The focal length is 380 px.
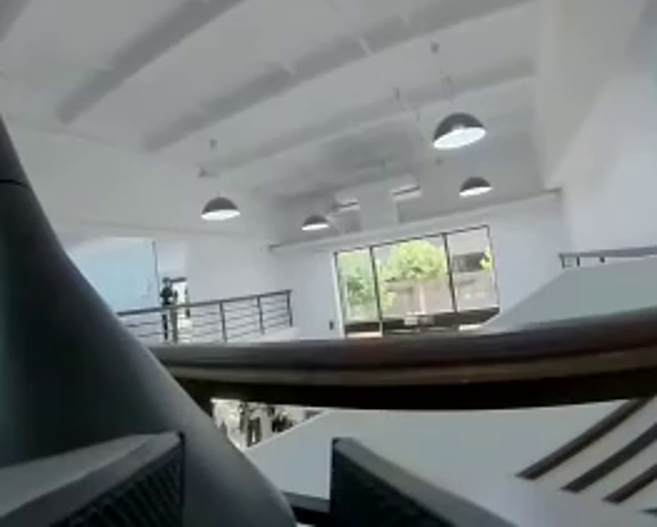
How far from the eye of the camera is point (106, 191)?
5076 millimetres

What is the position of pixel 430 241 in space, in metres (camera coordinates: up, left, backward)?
(0.400, -1.859, -6.901)

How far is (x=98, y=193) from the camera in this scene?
496.8cm

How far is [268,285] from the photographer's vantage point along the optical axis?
21.971ft

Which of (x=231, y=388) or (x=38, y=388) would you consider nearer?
(x=38, y=388)

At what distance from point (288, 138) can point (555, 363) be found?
5.97 meters

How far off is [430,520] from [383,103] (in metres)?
5.90

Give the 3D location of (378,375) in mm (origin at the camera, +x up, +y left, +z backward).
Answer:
(-129, -60, -435)

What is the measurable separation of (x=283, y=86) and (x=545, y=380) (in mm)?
4980

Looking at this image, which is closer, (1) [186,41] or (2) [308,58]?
(1) [186,41]

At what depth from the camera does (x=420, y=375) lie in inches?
16.33

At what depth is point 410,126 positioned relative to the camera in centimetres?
589.9

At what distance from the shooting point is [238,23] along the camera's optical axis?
3558 mm

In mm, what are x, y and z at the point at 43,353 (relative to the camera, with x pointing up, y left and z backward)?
(-30, 90, -98)

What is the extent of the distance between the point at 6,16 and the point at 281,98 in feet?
11.39

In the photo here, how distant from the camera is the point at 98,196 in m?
4.97

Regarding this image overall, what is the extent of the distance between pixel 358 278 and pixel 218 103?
380.1cm

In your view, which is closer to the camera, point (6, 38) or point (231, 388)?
point (231, 388)

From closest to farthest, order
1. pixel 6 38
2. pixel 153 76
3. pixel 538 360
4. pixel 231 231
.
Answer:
pixel 538 360 < pixel 6 38 < pixel 153 76 < pixel 231 231

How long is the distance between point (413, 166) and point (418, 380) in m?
7.02

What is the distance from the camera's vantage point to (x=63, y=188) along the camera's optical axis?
4477 mm

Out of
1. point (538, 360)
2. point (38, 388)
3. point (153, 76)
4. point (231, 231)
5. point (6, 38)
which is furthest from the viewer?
point (231, 231)

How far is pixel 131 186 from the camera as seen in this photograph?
211.45 inches
